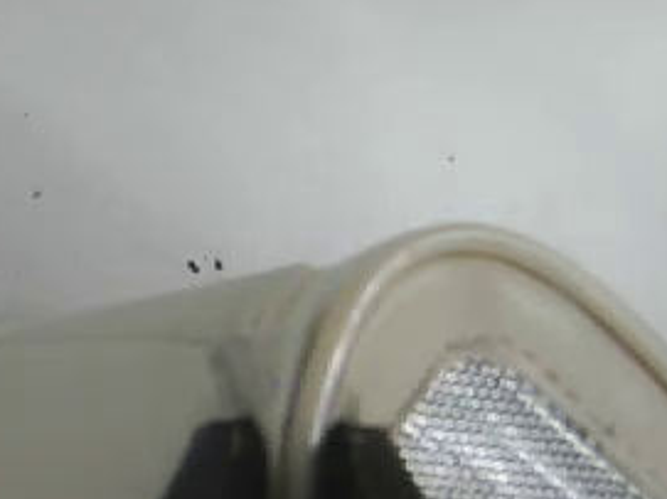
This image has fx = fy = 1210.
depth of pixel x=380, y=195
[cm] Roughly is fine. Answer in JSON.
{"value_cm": 30}

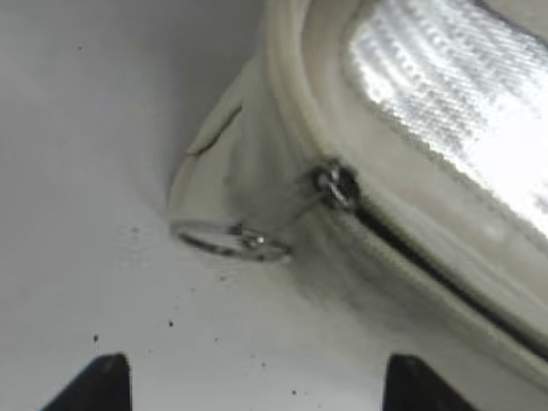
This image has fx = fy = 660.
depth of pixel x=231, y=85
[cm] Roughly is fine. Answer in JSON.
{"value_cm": 28}

